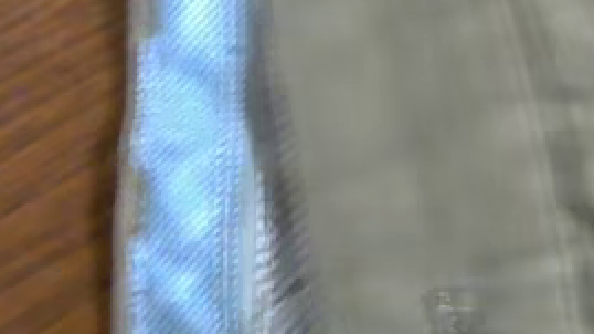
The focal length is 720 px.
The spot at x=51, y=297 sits 11.5 centimeters from the camera.
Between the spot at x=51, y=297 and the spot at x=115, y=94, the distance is 3.3 centimeters.
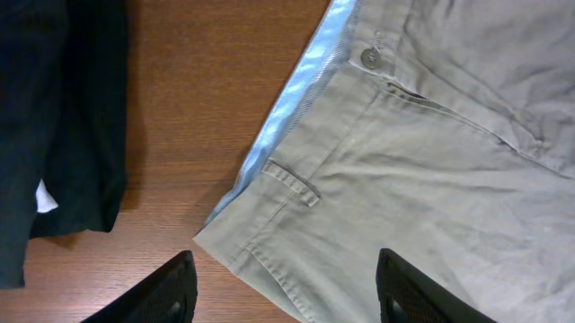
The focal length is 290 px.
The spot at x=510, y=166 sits 23.9 centimeters from the camera.
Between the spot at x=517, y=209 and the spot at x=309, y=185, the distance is 17.4 centimeters.
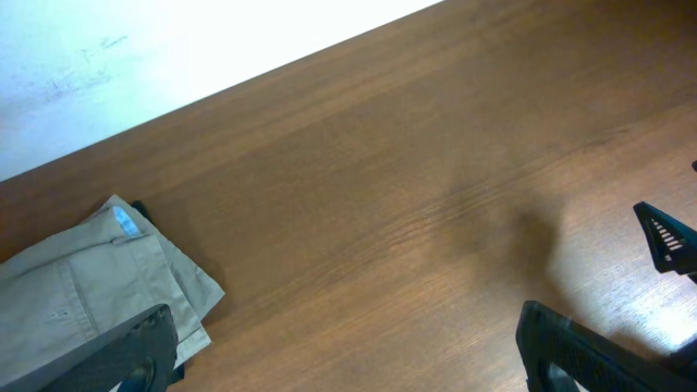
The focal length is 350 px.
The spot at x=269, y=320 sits 52.5 centimeters from the camera.
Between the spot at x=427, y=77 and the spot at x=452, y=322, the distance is 44.2 centimeters.
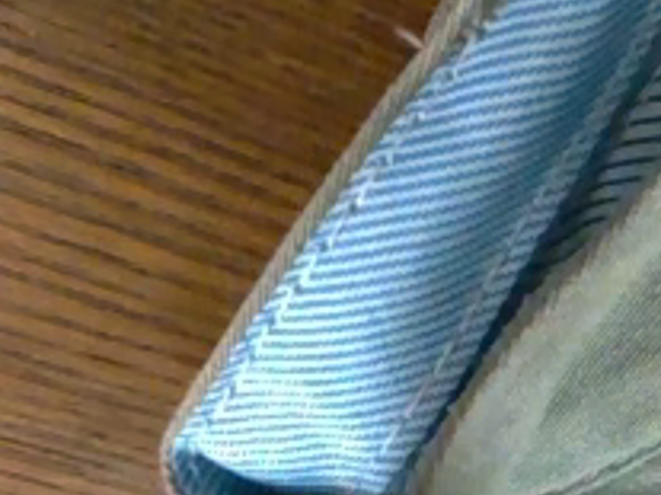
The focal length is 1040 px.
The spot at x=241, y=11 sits 7.8 centimeters from the camera.
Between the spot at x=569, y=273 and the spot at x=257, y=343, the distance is 2.6 centimeters.
